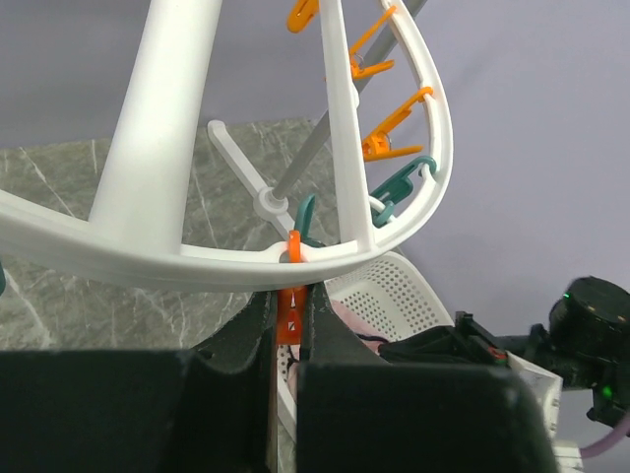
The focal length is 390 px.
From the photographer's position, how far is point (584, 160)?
2.019 ft

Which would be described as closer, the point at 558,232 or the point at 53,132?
the point at 53,132

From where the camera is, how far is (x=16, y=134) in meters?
0.494

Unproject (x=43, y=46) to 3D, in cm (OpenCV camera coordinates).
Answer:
(-30.4, -21.6, 42.9)

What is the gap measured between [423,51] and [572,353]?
296 mm

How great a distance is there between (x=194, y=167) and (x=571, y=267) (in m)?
0.678

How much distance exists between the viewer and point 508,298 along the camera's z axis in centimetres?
76.2

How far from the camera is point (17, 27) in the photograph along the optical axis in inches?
15.73

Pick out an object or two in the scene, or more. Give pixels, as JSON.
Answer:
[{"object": "ring", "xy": [177, 261]}, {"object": "orange clip", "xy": [290, 313]}]

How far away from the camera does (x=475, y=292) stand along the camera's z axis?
2.638ft

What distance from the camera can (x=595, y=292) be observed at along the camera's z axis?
0.340 m

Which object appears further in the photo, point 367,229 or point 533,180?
point 533,180

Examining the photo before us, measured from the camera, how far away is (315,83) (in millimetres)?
807

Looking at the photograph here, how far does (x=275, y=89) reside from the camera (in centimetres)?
74.4

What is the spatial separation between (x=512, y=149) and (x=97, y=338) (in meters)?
0.706

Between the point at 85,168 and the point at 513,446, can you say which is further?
the point at 85,168

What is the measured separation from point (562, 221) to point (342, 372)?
2.497 feet

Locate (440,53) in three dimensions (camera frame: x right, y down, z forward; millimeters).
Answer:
(238, -347, 716)
